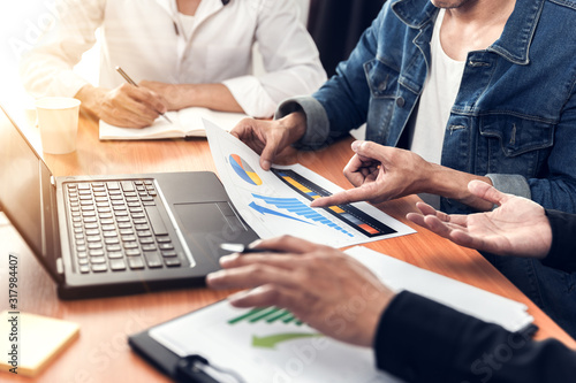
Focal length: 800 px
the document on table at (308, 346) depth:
659 mm
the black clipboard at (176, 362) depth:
637 mm
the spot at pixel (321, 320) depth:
647 mm
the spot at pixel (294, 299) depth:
650 mm
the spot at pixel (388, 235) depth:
889 mm
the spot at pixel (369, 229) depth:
896 mm
